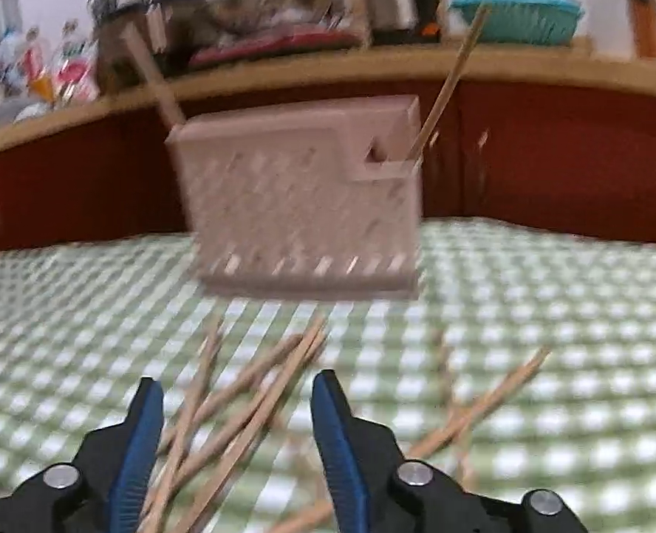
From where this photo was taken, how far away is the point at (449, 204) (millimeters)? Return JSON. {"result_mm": 669}
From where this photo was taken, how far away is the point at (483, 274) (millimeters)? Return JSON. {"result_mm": 382}
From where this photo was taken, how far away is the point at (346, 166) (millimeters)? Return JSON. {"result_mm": 307}
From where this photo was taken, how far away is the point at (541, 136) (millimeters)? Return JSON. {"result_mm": 557}
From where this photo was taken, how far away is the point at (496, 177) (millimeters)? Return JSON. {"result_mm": 613}
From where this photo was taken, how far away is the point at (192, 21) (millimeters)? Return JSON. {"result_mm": 975}
